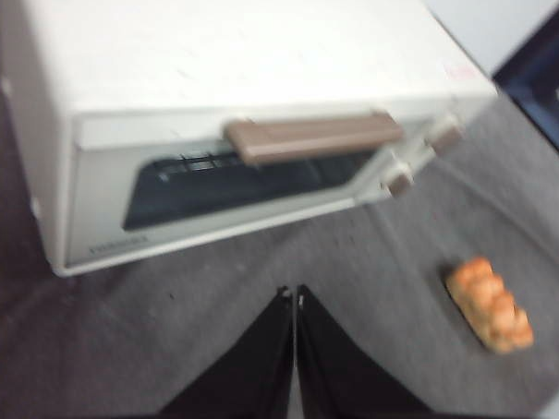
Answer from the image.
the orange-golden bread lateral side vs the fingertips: Right
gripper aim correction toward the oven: 4.0 cm to the left and 4.8 cm up
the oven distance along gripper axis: 13.0 cm
